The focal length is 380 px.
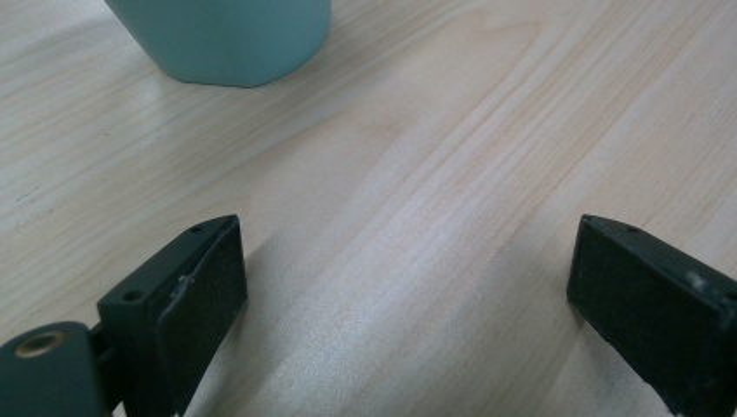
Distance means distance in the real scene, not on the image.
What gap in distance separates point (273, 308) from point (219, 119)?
0.231 feet

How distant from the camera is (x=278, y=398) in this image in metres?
0.092

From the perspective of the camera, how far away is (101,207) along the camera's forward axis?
4.54 inches

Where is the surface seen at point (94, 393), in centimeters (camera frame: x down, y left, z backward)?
(2.3, 3.4, -4.6)

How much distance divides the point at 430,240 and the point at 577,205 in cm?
4.7

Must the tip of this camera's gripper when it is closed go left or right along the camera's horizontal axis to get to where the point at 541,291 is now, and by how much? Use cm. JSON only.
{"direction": "right", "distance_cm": 3.8}

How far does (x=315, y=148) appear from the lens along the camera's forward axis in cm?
12.6

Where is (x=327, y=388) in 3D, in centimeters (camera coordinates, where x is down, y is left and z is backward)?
(4.4, 1.0, -9.3)

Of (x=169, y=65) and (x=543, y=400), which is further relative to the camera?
(x=169, y=65)

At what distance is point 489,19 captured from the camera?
15.6cm

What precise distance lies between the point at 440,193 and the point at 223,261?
2.65 inches

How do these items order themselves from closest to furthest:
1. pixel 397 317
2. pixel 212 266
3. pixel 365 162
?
pixel 212 266, pixel 397 317, pixel 365 162

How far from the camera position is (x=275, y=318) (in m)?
0.100

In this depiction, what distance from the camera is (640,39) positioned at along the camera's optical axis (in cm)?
15.0

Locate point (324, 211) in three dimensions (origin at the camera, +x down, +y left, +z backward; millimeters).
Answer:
(1, 14, -115)

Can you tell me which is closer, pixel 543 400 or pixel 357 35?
pixel 543 400

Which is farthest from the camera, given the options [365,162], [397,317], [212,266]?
[365,162]

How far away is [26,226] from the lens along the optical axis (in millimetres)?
113

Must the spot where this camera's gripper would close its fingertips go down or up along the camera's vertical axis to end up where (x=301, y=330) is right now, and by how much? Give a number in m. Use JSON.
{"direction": "down", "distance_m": 0.025}

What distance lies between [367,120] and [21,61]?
0.136 m

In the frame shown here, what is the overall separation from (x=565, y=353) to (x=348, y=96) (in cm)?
10.5

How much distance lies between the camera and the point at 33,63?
143 mm

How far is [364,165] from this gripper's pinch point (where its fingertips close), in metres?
0.026

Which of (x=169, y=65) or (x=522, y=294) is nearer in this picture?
(x=522, y=294)

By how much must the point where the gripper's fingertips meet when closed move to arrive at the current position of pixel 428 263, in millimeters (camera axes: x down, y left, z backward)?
(8, -7, 6)

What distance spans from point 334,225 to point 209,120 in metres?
0.060

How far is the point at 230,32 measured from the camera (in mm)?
115
